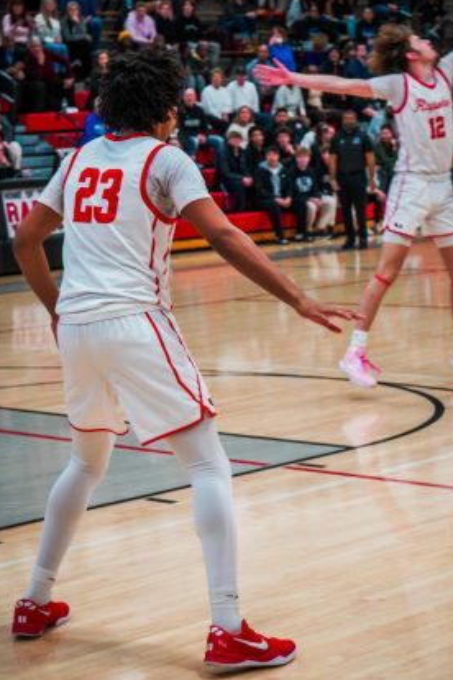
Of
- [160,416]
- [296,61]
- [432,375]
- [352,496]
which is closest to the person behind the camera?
[160,416]

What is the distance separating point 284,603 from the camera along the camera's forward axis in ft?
15.2

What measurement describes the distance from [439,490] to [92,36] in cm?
1593

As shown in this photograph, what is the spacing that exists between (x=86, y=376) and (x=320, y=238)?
16448mm

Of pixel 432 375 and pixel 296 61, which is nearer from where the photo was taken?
pixel 432 375

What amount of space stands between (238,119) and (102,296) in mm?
16747

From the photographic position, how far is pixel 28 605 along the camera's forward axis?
14.5 ft

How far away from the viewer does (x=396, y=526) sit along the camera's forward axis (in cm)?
546

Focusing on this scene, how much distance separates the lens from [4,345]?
1110 cm

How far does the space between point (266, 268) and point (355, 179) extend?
50.5 feet

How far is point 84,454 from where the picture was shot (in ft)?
14.2

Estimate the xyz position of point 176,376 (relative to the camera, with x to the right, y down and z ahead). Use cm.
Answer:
(-14, 10, 403)

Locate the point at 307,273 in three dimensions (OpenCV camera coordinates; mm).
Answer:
(863, -706, 15367)

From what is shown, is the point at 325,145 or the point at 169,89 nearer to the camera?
the point at 169,89

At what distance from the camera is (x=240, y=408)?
8.13 meters

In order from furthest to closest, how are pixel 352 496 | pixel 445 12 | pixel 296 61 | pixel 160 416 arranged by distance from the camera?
1. pixel 445 12
2. pixel 296 61
3. pixel 352 496
4. pixel 160 416

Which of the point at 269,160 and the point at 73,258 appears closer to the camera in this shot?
the point at 73,258

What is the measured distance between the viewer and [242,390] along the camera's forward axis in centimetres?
872

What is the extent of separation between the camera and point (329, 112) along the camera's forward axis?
73.5ft

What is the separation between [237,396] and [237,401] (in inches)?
6.2

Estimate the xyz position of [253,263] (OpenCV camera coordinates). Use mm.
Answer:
(74, -208, 3950)

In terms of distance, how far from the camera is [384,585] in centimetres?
474

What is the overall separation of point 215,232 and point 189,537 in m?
1.83
